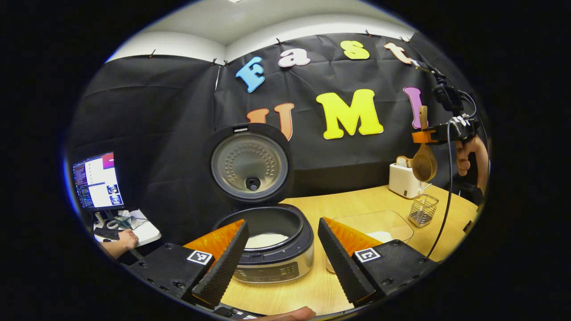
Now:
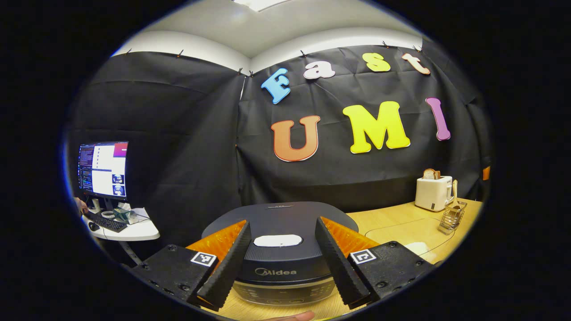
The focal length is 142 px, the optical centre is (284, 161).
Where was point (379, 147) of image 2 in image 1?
[351, 133]
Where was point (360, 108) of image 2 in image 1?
[334, 96]
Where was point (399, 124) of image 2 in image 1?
[372, 111]
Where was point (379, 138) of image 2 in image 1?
[352, 125]
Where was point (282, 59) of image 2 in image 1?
[258, 47]
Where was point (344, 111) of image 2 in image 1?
[318, 99]
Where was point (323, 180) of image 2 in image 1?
[298, 165]
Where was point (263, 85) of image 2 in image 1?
[237, 74]
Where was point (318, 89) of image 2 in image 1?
[293, 77]
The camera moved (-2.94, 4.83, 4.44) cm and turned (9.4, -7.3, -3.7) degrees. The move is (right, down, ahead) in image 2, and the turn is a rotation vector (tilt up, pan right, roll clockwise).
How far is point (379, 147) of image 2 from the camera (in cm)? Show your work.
Same point in image 1: (351, 133)
Lens distortion: too large to triangulate
Depth ~ 56.6 cm
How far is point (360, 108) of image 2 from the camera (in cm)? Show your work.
Same point in image 1: (334, 96)
Lens distortion: too large to triangulate
Depth ~ 60.8 cm
